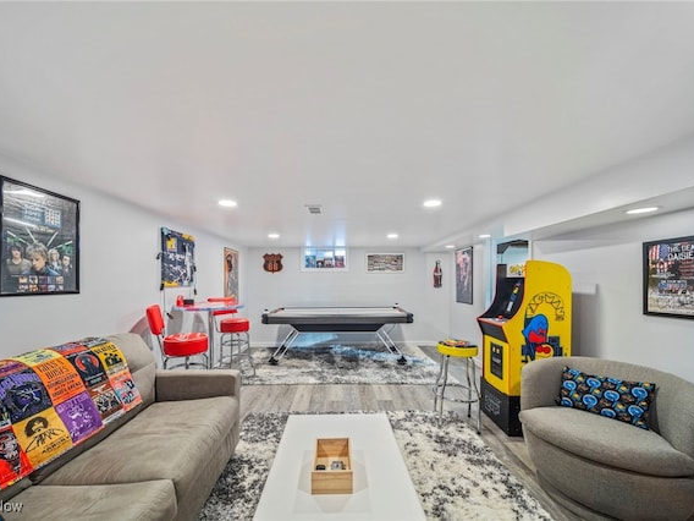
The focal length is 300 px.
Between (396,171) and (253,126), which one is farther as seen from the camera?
(396,171)

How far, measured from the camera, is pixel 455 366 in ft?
15.5

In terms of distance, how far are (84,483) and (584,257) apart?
3904mm

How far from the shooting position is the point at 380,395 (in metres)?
3.61

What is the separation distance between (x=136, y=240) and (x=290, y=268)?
12.0 feet

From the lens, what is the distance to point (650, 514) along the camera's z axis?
163 cm

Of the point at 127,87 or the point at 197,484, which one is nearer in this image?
the point at 127,87

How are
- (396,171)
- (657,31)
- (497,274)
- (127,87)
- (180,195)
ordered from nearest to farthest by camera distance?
1. (657,31)
2. (127,87)
3. (396,171)
4. (180,195)
5. (497,274)

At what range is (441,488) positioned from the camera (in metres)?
1.96

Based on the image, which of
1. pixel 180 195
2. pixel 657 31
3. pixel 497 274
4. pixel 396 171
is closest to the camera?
pixel 657 31

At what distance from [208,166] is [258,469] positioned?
2121 mm

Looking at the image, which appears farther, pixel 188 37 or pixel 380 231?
pixel 380 231

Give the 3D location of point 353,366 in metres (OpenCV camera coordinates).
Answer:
(0.11, 1.68, 4.79)

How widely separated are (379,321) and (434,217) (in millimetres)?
2168

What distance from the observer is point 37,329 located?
1.99m

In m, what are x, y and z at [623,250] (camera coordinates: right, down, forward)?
(2.29, -0.09, 2.50)

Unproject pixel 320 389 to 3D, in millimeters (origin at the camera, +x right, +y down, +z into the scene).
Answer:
(-335, 1641, 3833)

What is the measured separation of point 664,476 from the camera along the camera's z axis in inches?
63.5

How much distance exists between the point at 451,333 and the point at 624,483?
473cm

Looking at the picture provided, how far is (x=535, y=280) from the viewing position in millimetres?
2700

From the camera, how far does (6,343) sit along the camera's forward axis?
1.81 metres

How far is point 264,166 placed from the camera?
1.93 m

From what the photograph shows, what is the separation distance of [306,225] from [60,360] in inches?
109
